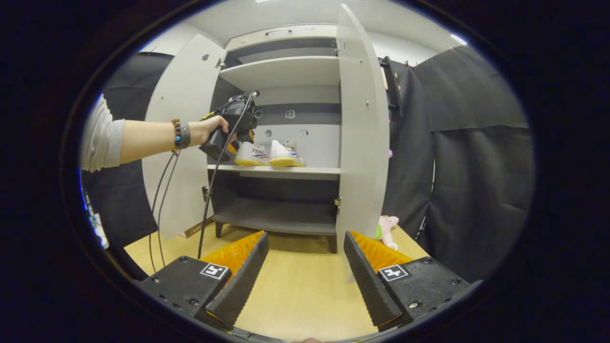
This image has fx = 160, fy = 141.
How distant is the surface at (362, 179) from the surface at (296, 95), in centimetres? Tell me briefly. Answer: That's roughly 61.8 centimeters.
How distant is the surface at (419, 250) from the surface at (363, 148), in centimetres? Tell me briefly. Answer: That's roughly 60.0 centimeters.
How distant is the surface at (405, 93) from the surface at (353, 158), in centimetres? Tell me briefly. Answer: That's roughly 102.9 centimeters.
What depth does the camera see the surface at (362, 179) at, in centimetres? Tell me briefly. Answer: About 22.6 centimeters from the camera.
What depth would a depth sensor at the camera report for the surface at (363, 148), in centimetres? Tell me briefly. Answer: About 22.2 centimeters.
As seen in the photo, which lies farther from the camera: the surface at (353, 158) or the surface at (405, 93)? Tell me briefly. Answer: The surface at (405, 93).
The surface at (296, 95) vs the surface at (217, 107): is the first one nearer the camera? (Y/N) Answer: N.
